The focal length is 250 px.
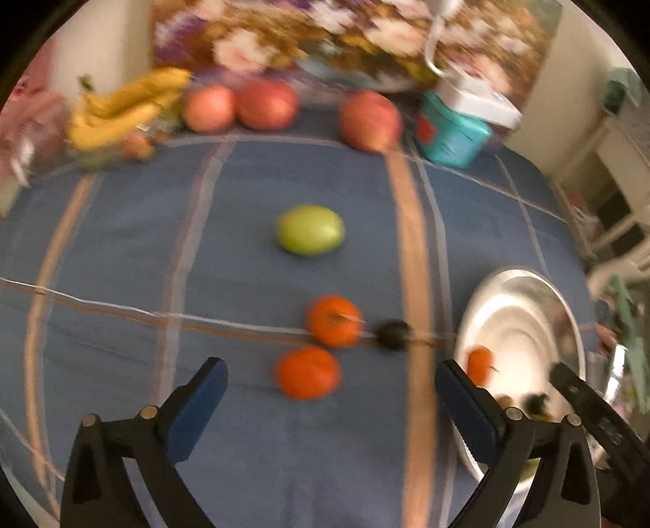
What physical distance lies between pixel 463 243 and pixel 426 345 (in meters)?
0.122

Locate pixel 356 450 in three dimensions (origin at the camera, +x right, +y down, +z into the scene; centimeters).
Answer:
(2.1, 12.4, 15.7)

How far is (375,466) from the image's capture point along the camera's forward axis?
15.3 cm

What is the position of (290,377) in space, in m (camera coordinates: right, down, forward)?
(-0.024, 0.057, 0.147)

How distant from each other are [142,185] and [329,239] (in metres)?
0.232

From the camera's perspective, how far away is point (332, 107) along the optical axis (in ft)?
0.971

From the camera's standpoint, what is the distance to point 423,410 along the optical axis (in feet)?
0.572

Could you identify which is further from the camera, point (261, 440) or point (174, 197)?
point (174, 197)

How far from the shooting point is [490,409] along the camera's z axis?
0.208 feet

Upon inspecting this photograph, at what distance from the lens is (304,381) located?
145 mm

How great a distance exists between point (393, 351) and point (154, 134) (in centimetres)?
35.9

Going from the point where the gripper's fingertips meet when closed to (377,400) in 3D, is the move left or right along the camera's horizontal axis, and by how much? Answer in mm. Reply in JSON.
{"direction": "right", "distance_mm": 38}

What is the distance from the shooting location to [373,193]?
24.1 cm

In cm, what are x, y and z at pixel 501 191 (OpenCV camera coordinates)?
(26.9, -14.6, 30.0)

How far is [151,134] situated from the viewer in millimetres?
203

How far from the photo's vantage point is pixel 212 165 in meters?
0.232

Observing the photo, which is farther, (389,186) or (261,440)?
(389,186)

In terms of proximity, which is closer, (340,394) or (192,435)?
(192,435)

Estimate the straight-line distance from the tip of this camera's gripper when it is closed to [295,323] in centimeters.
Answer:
6.2

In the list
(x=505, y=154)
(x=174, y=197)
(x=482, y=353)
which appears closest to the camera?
(x=482, y=353)

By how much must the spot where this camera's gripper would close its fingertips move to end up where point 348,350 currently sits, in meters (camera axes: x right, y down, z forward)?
(0.016, 0.015, 0.055)

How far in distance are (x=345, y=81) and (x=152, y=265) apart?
0.327 metres

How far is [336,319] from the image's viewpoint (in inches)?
6.51

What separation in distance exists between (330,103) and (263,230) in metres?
0.235

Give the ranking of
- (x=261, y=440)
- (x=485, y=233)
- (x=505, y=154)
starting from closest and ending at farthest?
(x=261, y=440), (x=485, y=233), (x=505, y=154)

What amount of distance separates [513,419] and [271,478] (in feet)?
0.542

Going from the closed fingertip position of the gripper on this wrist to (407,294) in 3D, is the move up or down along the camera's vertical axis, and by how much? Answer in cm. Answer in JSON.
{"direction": "up", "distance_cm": 2.7}
